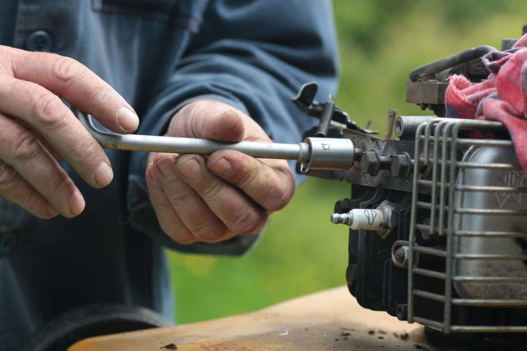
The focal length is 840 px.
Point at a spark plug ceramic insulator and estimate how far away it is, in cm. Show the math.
Location: (370, 219)
Opposite edges: (331, 219), (397, 219)
Apparent size = 397 - 331 = 66 px
Physical size ≈ 3.9 cm
Depth = focal length × physical size / apparent size = 840 × 3.9 / 66 = 49.6 cm
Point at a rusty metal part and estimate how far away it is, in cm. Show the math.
Location: (450, 62)
Opposite edges: (409, 77), (494, 47)
Apparent size = √((494 - 409)² + (77 - 47)²) = 90 px
Physical size ≈ 5.6 cm
Depth = focal length × physical size / apparent size = 840 × 5.6 / 90 = 52.3 cm
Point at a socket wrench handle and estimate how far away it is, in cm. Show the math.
Location: (244, 148)
Opposite edges: (74, 114), (352, 156)
Apparent size = √((352 - 74)² + (156 - 114)²) = 281 px
Physical size ≈ 17.3 cm
Depth = focal length × physical size / apparent size = 840 × 17.3 / 281 = 51.7 cm
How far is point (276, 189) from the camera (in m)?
0.555
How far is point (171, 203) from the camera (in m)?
0.561
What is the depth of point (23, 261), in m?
0.739
